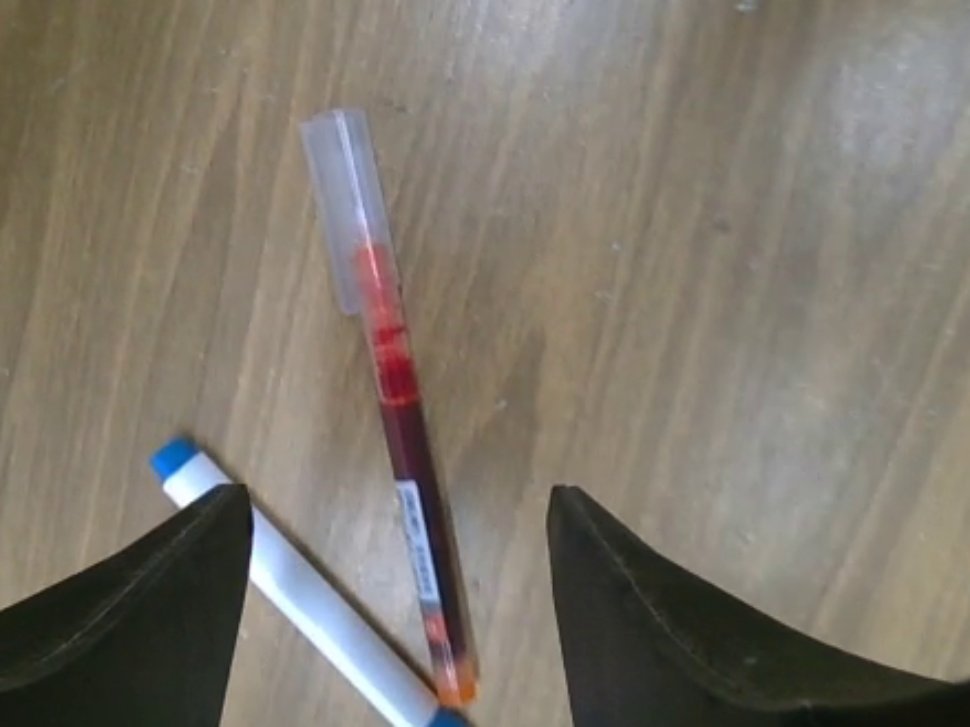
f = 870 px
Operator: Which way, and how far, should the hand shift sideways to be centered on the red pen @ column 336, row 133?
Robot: 1.5 cm left
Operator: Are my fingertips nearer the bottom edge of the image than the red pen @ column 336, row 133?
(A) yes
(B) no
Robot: A
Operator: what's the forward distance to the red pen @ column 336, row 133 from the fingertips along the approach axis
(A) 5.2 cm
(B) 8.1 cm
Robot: B
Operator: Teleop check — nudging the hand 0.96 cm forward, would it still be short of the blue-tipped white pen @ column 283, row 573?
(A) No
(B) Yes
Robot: B
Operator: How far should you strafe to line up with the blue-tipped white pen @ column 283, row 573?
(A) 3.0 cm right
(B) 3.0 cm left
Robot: B
